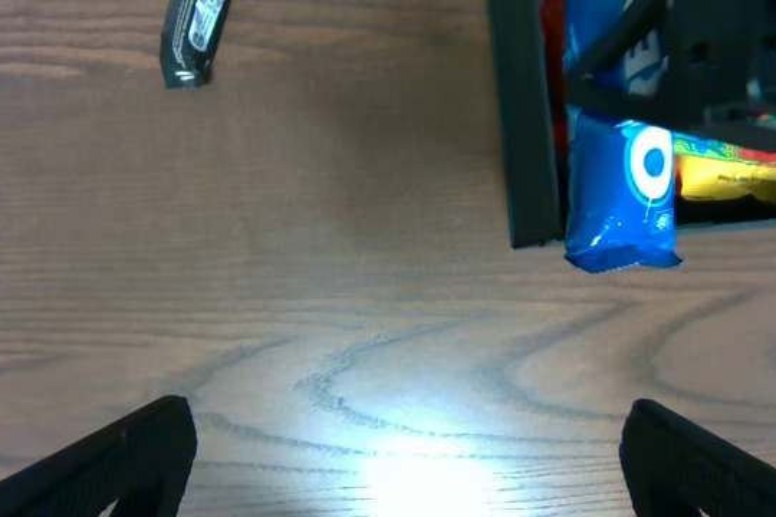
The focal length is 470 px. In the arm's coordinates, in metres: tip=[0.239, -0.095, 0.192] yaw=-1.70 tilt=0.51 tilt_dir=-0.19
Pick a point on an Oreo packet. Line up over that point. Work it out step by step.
Oreo packet: at (622, 170)
Where the gripper would land: (391, 330)
Gap right in the picture ~ 0.095 m
Gap up in the picture ~ 0.078 m
Picture right, in the arm's axes = (cos(yaw), sin(yaw)) = (cos(-1.70), sin(-1.70)) = (-0.129, -0.992)
Picture up, in the arm's axes = (-sin(yaw), cos(yaw)) = (0.992, -0.129)
Move = gap right * picture right + gap up * picture up = 0.095 * (-0.129, -0.992) + 0.078 * (0.992, -0.129) = (0.065, -0.104) m
Goal = tip + move = (0.239, -0.095) + (0.065, -0.104) = (0.304, -0.199) m
Distance to move = sqrt(0.065**2 + (-0.104)**2) = 0.123 m
Lined up to begin with (within 0.02 m)? 0.123 >= 0.02, so no
